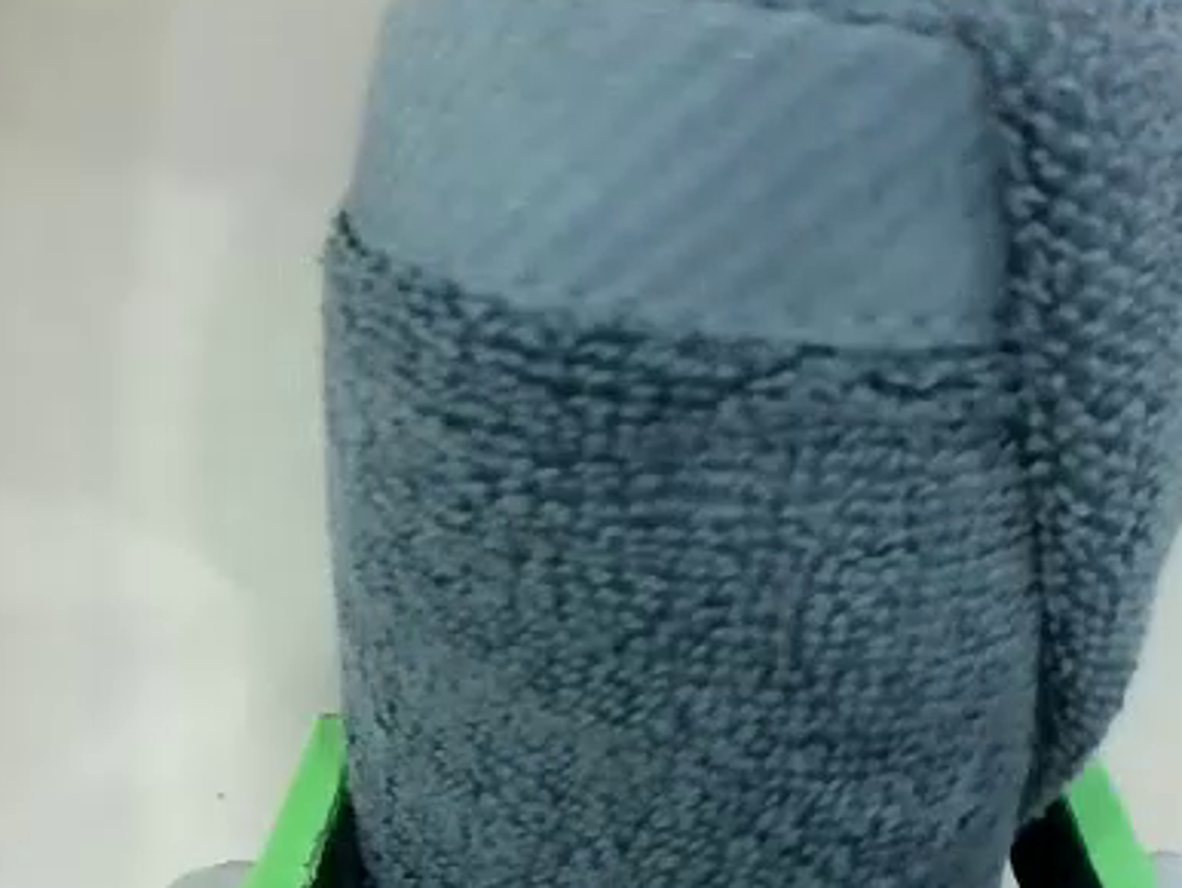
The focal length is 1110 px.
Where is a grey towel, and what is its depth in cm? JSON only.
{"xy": [782, 274], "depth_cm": 7.9}
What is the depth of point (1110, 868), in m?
0.10
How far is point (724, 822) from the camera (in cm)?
9.3
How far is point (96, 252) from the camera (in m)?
0.14
